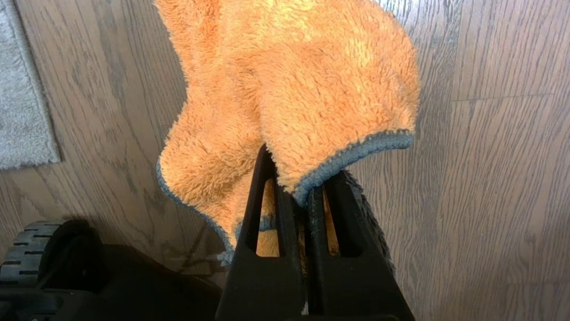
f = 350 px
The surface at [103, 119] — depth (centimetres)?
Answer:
45.3
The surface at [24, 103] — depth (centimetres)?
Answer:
42.8
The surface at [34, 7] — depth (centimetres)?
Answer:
39.3
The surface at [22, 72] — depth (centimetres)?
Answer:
41.4
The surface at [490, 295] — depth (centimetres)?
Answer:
60.1
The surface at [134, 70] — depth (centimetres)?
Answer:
42.8
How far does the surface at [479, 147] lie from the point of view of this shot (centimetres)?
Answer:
48.9
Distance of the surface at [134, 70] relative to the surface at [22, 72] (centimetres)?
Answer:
14.0
